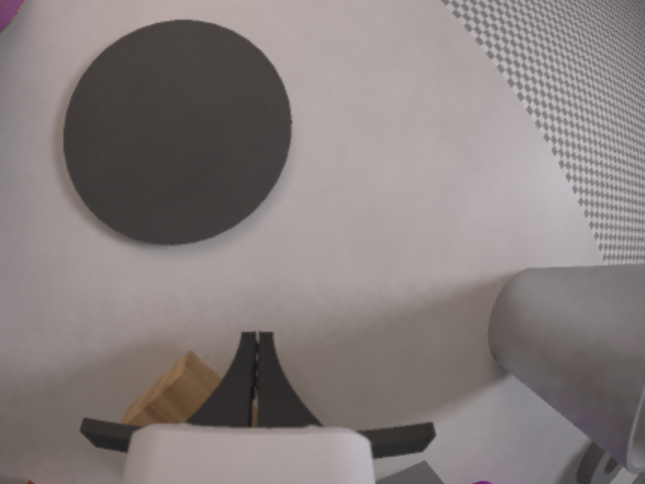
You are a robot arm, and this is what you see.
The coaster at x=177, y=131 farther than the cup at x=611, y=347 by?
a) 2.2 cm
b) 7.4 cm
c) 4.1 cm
c) 4.1 cm

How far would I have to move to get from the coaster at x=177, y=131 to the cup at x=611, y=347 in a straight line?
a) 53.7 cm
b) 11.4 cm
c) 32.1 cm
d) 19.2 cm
d) 19.2 cm

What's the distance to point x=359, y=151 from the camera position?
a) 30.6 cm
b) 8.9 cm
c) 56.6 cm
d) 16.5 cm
d) 16.5 cm

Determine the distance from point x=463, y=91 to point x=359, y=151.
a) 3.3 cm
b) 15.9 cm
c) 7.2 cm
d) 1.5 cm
c) 7.2 cm

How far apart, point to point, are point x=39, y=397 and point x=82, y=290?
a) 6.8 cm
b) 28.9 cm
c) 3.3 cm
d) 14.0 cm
a) 6.8 cm

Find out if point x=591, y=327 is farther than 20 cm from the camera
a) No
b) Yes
a) No

